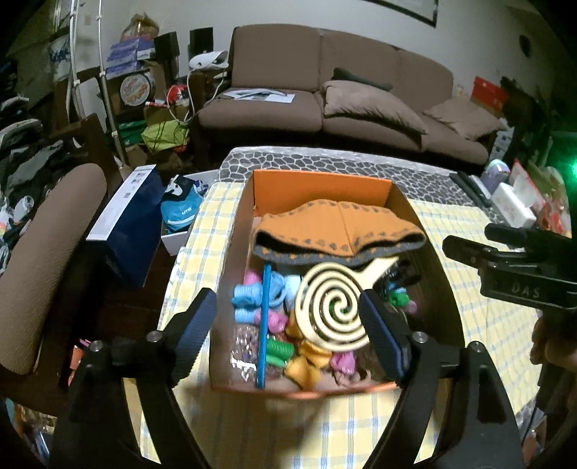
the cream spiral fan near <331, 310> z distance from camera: 20 centimeters
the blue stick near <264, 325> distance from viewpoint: 21 centimeters
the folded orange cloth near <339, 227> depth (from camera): 30 centimeters
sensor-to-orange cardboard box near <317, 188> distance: 35 centimeters
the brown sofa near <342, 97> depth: 87 centimeters
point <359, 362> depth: 21 centimeters
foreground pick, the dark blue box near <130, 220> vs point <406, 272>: Point <406, 272>
